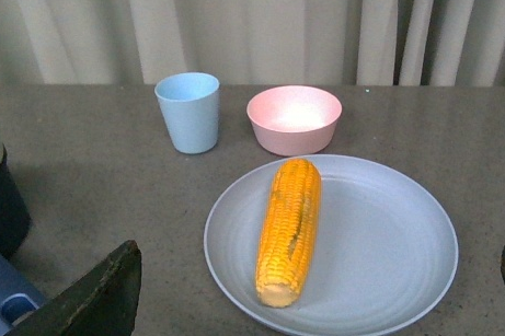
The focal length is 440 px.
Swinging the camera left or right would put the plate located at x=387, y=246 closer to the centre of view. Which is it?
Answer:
Right.
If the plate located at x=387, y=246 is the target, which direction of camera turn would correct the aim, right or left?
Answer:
Right.
